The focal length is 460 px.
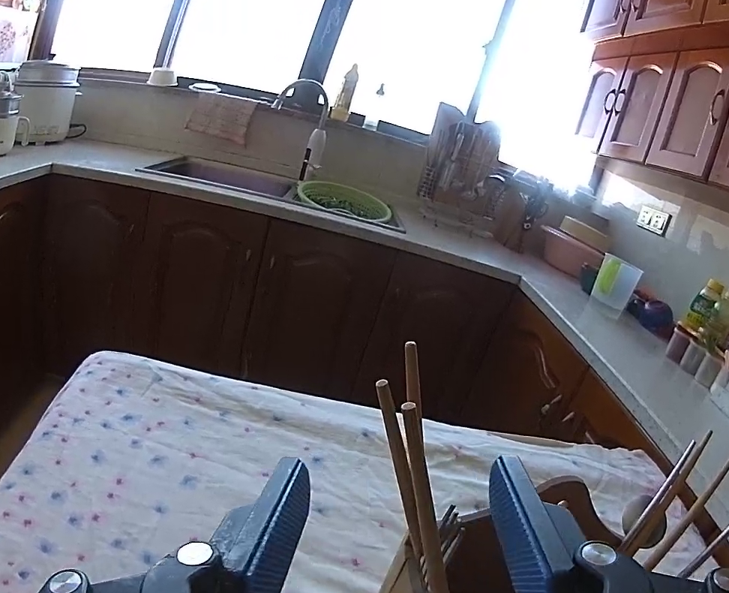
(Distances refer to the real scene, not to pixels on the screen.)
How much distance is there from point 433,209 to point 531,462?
3.927 ft

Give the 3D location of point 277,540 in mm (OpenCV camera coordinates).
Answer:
(-19, 50, 87)

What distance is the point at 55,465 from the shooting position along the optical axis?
315 mm

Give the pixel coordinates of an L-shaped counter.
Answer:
(613, 322)

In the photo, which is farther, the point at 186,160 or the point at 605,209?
the point at 605,209

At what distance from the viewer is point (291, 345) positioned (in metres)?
1.342

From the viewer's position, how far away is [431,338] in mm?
1345

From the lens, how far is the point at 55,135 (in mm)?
1349

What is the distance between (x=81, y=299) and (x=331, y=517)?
124.8 centimetres

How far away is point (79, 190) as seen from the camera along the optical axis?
3.727 feet

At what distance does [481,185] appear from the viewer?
5.022ft

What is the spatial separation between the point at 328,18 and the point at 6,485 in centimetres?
189.3

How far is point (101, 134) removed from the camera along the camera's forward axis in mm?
1584

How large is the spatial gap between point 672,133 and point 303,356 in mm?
1289

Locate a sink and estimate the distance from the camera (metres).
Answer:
(223, 171), 1.543 metres

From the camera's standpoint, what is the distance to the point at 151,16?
159.2 cm

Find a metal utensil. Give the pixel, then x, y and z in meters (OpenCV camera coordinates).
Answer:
[670,480], at (0.181, 0.105, 0.214)

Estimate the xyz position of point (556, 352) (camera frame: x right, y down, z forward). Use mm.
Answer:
(442, 123, 999)

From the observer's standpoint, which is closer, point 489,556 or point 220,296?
point 489,556

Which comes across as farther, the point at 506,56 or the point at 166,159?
the point at 506,56
